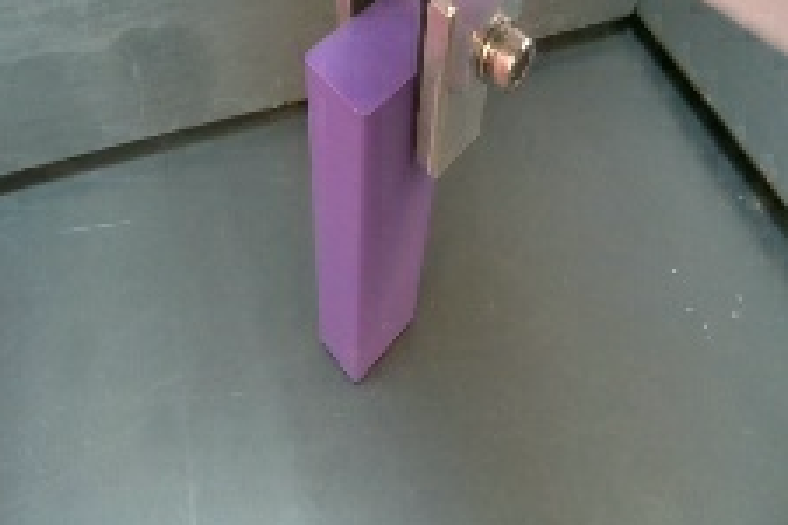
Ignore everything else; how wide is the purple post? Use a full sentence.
Width-wise, the purple post comes in at 3.6 centimeters.
